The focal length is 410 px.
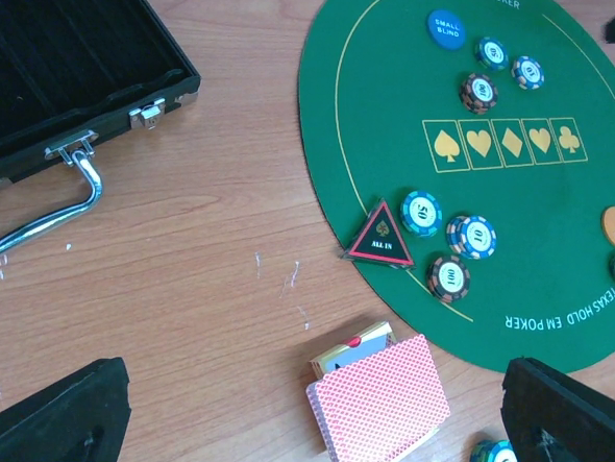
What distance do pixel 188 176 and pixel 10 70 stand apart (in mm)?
129

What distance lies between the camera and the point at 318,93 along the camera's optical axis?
14.59 inches

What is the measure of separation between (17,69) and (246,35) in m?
0.18

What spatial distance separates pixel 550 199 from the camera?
435mm

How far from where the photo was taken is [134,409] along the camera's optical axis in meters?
0.26

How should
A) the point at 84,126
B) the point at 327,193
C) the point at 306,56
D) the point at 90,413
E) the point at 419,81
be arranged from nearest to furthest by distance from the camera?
the point at 90,413, the point at 84,126, the point at 327,193, the point at 306,56, the point at 419,81

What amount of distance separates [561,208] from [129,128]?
0.43 m

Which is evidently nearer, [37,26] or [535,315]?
[37,26]

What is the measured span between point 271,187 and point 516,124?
11.67 inches

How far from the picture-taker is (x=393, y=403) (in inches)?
11.20

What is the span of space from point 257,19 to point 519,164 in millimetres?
304

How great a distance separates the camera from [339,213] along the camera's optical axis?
34.6cm

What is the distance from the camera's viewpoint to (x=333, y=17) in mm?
400

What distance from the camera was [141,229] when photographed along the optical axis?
0.29m

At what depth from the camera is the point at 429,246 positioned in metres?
0.37

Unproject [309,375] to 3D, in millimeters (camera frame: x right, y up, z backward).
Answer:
(1, -109, -303)

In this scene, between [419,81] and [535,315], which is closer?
[535,315]

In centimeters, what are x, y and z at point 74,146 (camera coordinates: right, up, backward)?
(-15.2, 5.5, -26.7)

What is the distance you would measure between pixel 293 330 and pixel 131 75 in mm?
219

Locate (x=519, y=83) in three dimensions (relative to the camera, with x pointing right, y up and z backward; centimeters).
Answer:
(24.3, 16.8, -46.3)

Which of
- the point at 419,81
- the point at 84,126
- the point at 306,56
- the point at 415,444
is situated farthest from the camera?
the point at 419,81

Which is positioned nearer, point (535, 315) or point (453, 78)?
point (535, 315)

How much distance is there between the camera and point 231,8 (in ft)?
1.20
